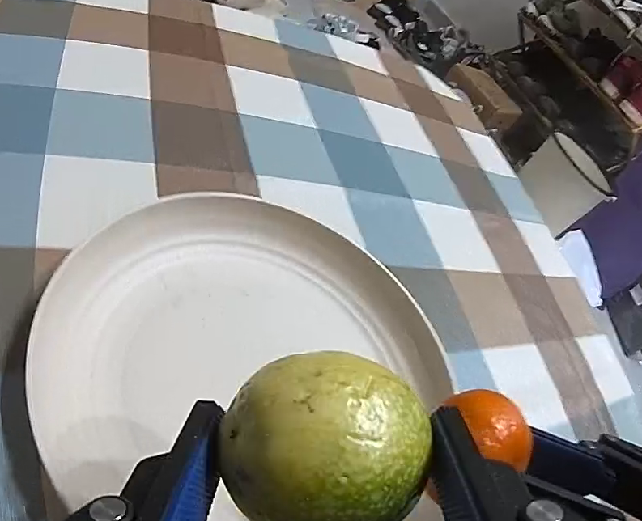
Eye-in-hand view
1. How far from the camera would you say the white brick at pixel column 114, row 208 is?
This image doesn't seem to have a white brick in it.
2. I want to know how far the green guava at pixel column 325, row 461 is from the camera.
Approximately 8.9 cm.
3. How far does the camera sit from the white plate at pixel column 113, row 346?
Approximately 19.5 cm.
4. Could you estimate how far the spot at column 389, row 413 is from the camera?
Approximately 9.8 cm.
